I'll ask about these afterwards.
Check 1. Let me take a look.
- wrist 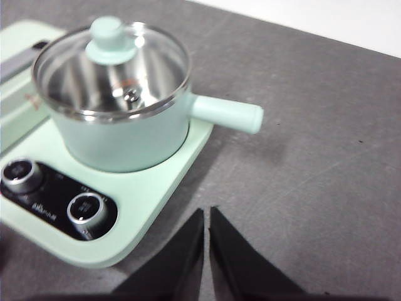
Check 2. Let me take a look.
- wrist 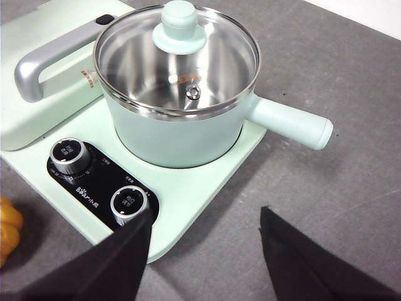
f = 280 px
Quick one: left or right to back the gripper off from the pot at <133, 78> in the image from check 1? Right.
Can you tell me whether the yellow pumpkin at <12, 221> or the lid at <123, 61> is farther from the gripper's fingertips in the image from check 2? The yellow pumpkin.
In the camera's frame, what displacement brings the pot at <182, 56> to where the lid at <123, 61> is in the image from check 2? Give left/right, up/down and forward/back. 58 mm to the left, 2 mm down, 11 mm forward.
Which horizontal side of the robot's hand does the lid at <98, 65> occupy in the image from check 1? Left.
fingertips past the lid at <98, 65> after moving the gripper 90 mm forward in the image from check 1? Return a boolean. False
